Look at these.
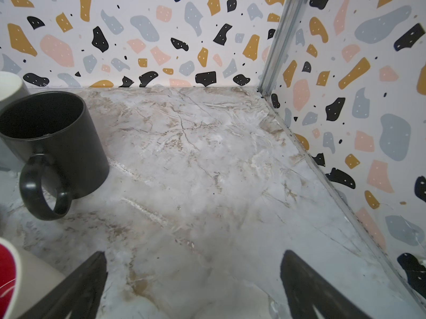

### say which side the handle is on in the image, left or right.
left

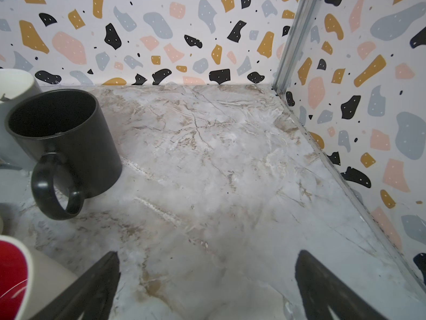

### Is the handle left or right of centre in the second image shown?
left

